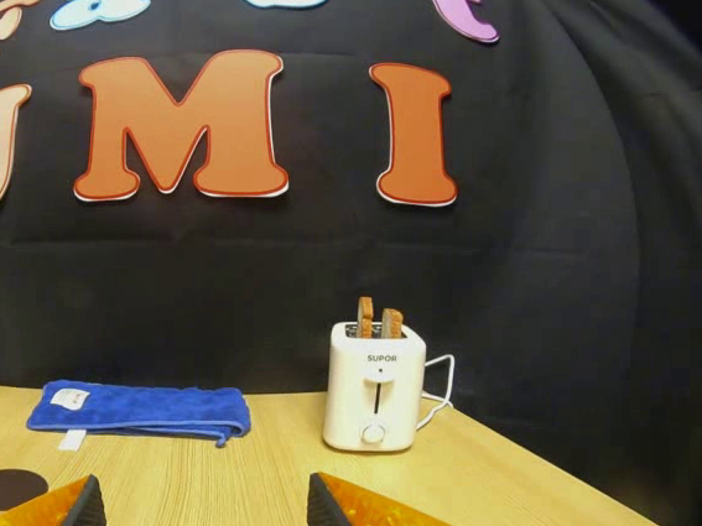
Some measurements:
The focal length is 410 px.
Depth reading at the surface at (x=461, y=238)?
Approximately 76.4 centimetres.

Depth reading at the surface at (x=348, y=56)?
Approximately 70.4 centimetres.

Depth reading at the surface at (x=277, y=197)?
Approximately 67.1 centimetres.

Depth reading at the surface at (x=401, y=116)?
Approximately 71.9 centimetres.

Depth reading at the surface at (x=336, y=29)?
Approximately 70.0 centimetres.

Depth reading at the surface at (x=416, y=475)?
Approximately 40.3 centimetres.

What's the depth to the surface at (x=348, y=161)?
Estimated at 70.2 centimetres.

